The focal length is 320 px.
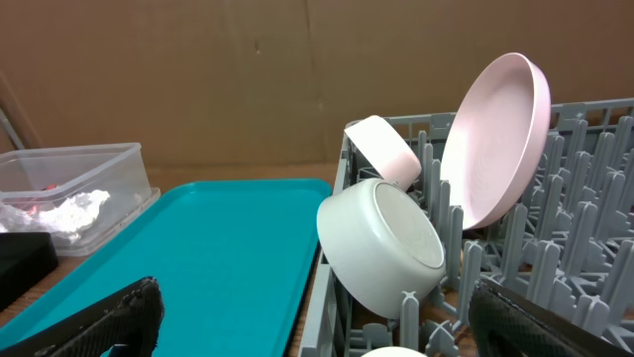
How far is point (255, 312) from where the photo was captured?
32.3 cm

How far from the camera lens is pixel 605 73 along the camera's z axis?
0.48m

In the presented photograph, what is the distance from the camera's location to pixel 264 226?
1.530 feet

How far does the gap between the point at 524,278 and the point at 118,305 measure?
0.34m

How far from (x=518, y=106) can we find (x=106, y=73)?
0.76 metres

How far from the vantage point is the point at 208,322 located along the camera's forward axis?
0.32 meters

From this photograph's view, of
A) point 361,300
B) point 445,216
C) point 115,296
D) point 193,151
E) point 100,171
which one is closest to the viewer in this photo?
point 115,296

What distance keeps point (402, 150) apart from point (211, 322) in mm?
281

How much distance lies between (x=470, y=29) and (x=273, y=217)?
420 mm

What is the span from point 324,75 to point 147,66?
1.207 ft

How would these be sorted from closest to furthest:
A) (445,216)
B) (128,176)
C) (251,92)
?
(445,216), (128,176), (251,92)

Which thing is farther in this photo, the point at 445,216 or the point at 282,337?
the point at 445,216

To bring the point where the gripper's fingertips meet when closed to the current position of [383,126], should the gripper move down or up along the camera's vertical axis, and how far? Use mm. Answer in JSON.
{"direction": "up", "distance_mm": 98}

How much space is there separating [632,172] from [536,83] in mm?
261

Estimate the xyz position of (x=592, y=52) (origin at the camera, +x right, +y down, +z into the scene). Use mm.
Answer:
(416, -187, 475)

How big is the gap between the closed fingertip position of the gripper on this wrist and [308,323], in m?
0.10

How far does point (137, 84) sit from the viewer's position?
0.68 meters

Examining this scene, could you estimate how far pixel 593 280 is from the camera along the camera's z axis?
11.48 inches

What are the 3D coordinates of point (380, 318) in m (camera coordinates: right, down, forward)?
(0.059, 0.126, 0.285)

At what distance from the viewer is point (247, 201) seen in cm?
54.1

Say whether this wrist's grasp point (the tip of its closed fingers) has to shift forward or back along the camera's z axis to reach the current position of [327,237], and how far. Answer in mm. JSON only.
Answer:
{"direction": "forward", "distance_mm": 147}

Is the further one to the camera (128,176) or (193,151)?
(193,151)

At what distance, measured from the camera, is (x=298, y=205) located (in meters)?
0.51

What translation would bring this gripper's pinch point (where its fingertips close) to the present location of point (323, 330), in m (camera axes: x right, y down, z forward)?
(0.005, 0.053, 0.090)

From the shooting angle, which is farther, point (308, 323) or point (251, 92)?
point (251, 92)

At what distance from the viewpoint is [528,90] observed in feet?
0.98

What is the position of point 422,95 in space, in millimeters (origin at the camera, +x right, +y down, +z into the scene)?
(187, -141, 556)
